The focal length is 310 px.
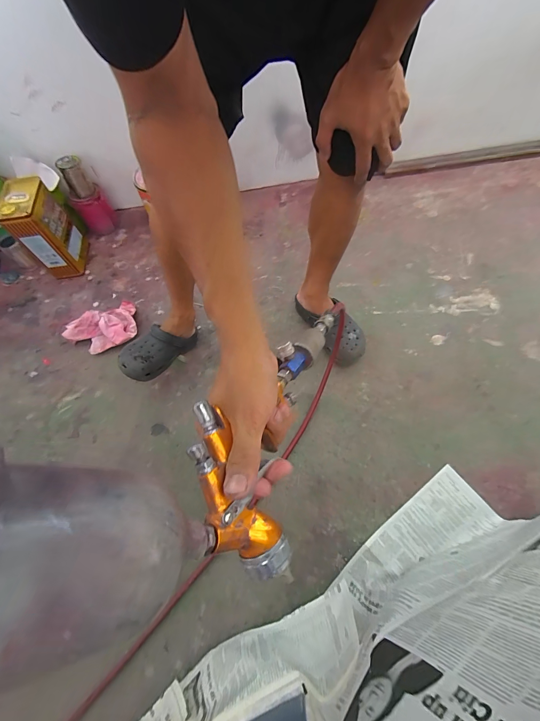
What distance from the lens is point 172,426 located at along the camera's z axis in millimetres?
797

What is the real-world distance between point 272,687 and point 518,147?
1.828 m

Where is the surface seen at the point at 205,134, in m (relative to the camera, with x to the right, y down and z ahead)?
(-0.058, -0.202, 0.275)

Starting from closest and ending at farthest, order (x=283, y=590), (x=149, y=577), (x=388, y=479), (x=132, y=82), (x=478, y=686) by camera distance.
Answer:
1. (x=149, y=577)
2. (x=132, y=82)
3. (x=478, y=686)
4. (x=283, y=590)
5. (x=388, y=479)

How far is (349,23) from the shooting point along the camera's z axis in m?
0.410

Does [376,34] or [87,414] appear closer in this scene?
[376,34]

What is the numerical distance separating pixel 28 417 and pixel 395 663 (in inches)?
38.31

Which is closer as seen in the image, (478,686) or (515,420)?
(478,686)

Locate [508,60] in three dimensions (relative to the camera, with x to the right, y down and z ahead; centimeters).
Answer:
(86.4, -108.8, 111.3)

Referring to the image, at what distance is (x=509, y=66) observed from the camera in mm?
1125

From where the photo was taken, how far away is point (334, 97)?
1.427 feet

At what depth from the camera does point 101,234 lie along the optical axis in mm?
1103

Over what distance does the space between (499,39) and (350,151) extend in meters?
1.203

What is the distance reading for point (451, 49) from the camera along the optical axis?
1.068 m

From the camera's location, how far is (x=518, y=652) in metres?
0.282

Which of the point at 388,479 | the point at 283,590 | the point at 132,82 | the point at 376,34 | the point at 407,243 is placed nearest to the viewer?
the point at 132,82

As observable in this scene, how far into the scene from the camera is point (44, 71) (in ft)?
2.786

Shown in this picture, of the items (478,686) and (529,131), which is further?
(529,131)

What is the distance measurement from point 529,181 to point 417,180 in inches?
17.12

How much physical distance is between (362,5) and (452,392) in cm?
76.2

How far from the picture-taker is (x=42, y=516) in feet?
0.433

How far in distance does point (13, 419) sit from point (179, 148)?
915mm

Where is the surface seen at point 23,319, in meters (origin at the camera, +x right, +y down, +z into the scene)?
(-0.798, -0.132, 0.993)
